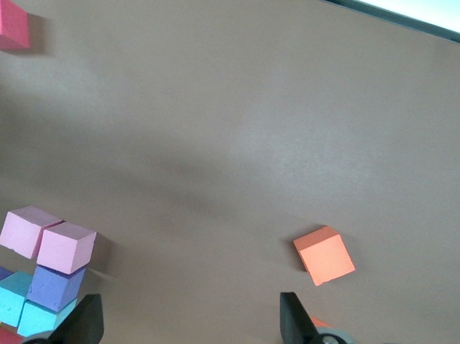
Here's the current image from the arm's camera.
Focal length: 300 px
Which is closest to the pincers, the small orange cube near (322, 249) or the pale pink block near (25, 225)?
The small orange cube
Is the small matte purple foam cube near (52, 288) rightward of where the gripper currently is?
No
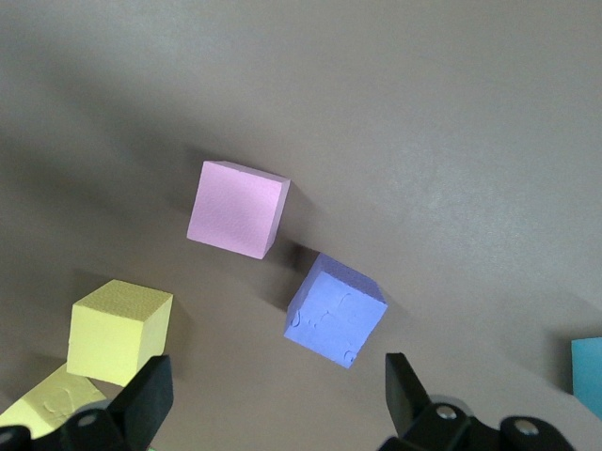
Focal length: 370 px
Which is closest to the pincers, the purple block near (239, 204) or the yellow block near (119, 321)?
The purple block
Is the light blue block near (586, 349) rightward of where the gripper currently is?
Yes
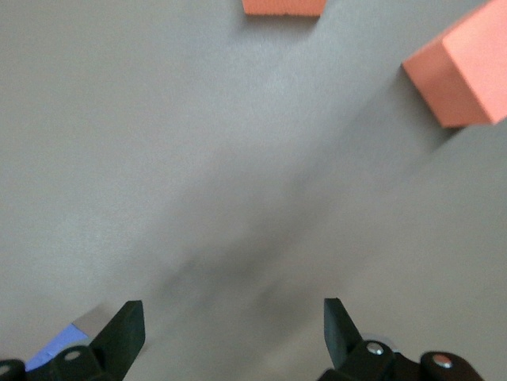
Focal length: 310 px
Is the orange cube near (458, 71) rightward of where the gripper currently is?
Yes
